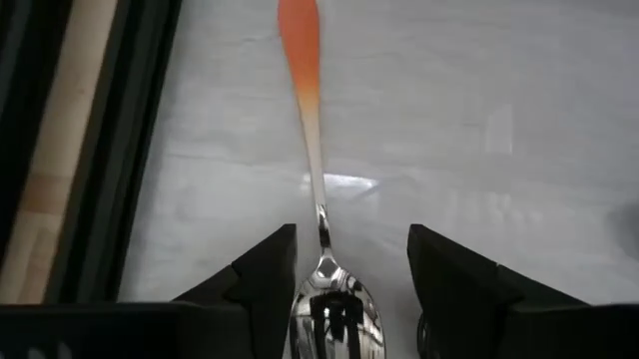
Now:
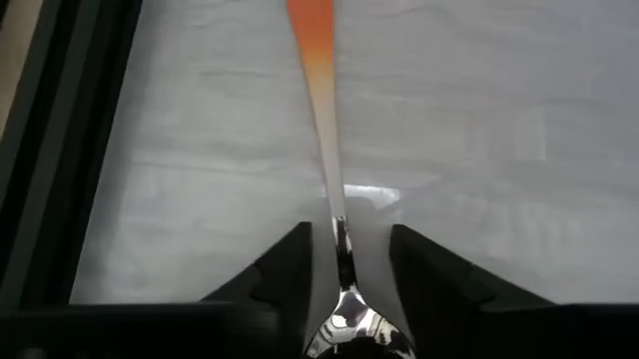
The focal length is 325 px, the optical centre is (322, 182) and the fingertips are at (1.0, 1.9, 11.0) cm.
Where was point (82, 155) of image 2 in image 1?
[132, 161]
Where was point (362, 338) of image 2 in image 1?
[334, 286]
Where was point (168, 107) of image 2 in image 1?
[194, 119]
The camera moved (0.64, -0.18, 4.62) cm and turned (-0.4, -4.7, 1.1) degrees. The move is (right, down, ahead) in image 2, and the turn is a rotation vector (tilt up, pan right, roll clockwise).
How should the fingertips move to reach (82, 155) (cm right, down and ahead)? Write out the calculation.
Match in image 1: (132, 161)
Lens distortion: small
Corrected for the turn = (132, 161) rotated by (0.4, 4.7, -1.1) degrees = (166, 163)
Parallax in x = 166 - 82 = 84 px
Pixels from centre = 166 - 322 = -156 px
Depth = (focal length * move right - pixels from centre * move ahead) / parallax = (325 * 0.64 - (-156) * 4.62) / 84 = (208 - (-720.72)) / 84 = 928.72 / 84 = 11.1 cm
Right of the camera = (x - centre x) * depth / focal length = (82 - 322) * 11.1 / 325 = -8.2 cm
Down from the camera = (y - centre y) * depth / focal length = (155 - 182) * 11.1 / 325 = -0.9 cm
Offset = (right, down, depth) - fingertips = (-8.2, -0.9, 11.1) - (1.0, 1.9, 11.0) = (-9.2, -2.8, 0.1) cm
If I closed now, would that point be between the fingertips? no
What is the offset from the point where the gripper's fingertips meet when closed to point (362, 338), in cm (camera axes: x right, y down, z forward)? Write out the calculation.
Match in image 1: (334, 286)
Lens distortion: small
Corrected for the turn = (334, 286) rotated by (0.4, 4.7, -1.1) degrees = (363, 284)
Parallax in y = 284 - 338 = -54 px
Pixels from centre = 284 - 182 = 102 px
Depth = (focal length * move down - pixels from centre * move ahead) / parallax = (325 * (-0.18) - 102 * 4.62) / (-54) = (-58.5 - 471.24) / (-54) = -529.74 / (-54) = 9.8 cm
Right of the camera = (x - centre x) * depth / focal length = (362 - 322) * 9.8 / 325 = 1.2 cm
Down from the camera = (y - centre y) * depth / focal length = (338 - 182) * 9.8 / 325 = 4.7 cm
Offset = (right, down, depth) - fingertips = (1.2, 4.7, 9.8) - (1.0, 1.9, 11.0) = (0.2, 2.8, -1.2) cm
If I closed now, would that point be between the fingertips? no
